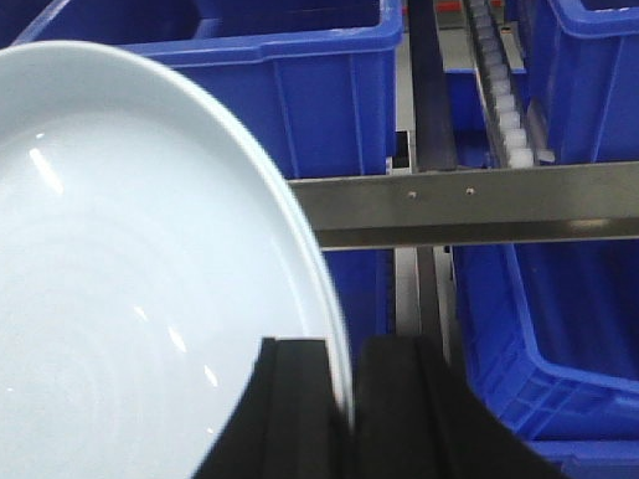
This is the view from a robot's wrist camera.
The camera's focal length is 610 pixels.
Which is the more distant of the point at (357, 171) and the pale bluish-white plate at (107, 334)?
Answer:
The point at (357, 171)
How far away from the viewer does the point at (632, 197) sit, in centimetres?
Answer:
About 58.3 centimeters
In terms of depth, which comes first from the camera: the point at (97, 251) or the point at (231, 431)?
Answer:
The point at (231, 431)
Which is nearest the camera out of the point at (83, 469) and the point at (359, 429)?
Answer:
The point at (359, 429)
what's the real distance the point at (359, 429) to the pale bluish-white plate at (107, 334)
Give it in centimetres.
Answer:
About 8.6 centimeters
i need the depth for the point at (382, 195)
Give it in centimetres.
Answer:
About 60.6 centimeters
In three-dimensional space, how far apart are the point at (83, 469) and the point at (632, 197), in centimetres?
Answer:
About 56.7 centimeters
